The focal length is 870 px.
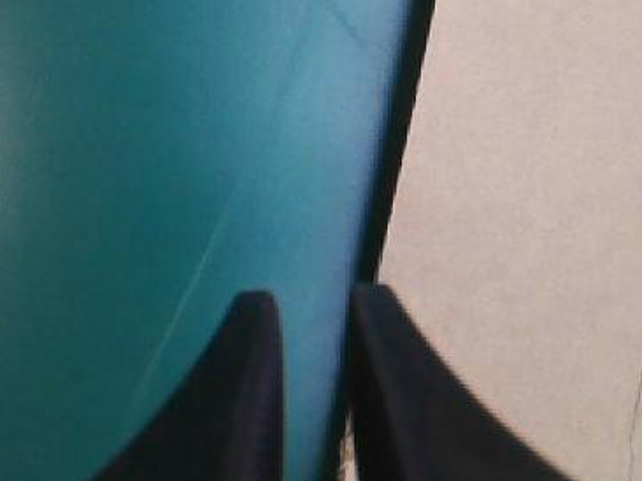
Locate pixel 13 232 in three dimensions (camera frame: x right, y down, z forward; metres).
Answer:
(-0.097, -0.003, 0.274)

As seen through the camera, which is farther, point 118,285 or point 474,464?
point 118,285

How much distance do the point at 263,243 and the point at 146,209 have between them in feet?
0.131

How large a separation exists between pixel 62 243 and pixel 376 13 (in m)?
0.128

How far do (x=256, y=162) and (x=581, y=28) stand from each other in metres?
0.125

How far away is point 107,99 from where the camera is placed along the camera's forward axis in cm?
27.4

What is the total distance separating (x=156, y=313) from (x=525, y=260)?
128 mm

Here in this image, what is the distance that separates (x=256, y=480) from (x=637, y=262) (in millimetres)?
259

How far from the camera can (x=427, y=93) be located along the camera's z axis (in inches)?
11.65

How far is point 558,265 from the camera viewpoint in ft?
1.021

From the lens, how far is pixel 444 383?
0.093 meters

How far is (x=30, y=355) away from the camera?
0.915 feet

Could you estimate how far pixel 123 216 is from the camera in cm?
28.0

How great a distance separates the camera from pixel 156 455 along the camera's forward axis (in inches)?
3.19

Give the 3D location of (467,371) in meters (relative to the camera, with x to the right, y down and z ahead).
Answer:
(0.051, 0.045, 0.310)

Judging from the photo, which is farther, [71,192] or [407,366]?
[71,192]

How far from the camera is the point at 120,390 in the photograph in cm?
28.6

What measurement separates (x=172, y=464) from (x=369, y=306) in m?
0.038

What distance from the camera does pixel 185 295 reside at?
0.287 m

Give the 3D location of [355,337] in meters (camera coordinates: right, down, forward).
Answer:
(0.004, 0.012, 0.108)

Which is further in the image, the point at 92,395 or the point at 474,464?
the point at 92,395
